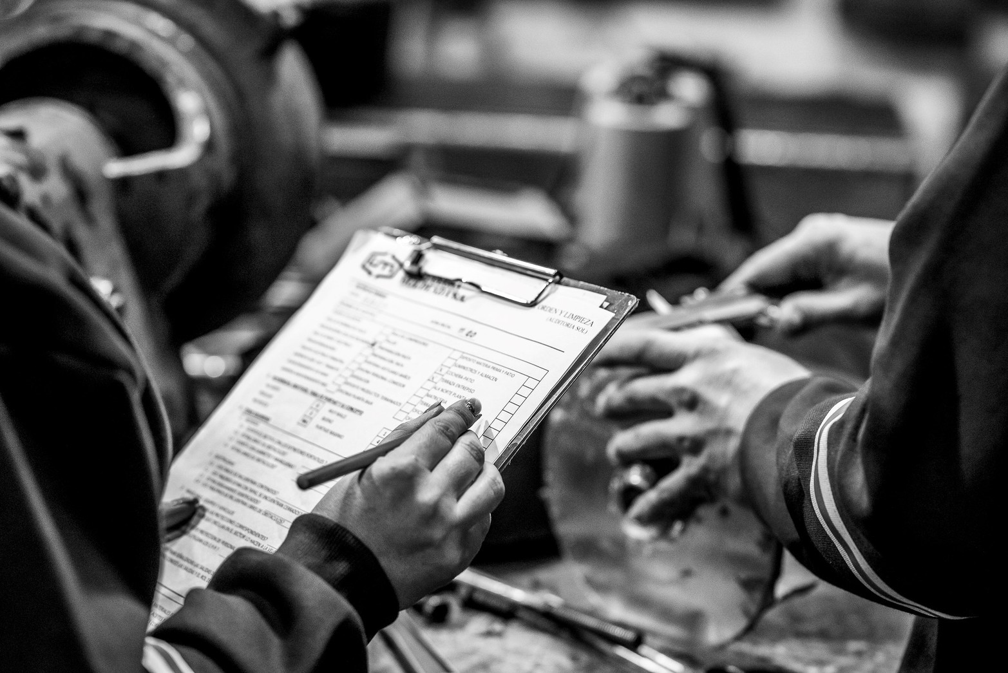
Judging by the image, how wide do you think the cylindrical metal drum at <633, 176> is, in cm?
14.4 centimetres
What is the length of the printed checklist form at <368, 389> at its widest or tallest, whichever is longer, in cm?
34.5 centimetres
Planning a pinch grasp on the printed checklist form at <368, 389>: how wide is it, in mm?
171 millimetres
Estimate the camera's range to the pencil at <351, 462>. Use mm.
885 millimetres
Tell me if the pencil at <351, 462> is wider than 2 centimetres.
No
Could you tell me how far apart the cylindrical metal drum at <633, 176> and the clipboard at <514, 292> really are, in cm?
100.5 centimetres
